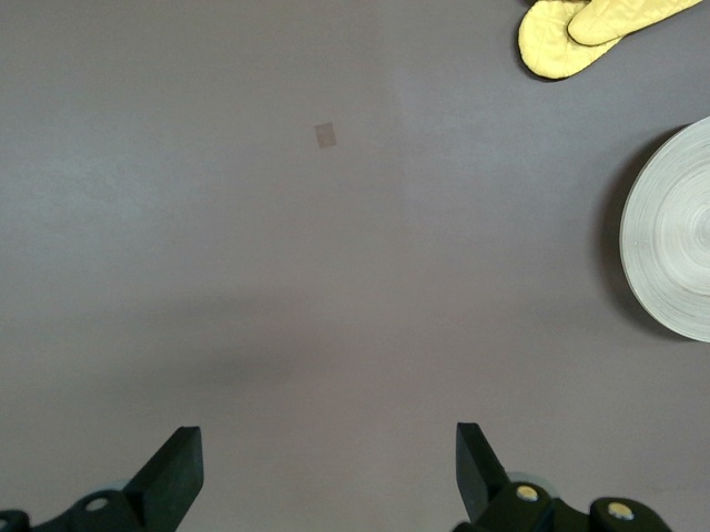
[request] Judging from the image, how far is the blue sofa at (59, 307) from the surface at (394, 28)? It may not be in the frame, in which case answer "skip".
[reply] skip
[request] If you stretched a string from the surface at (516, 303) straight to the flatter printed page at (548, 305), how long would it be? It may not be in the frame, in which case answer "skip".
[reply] skip
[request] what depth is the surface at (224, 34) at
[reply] around 0.550 metres
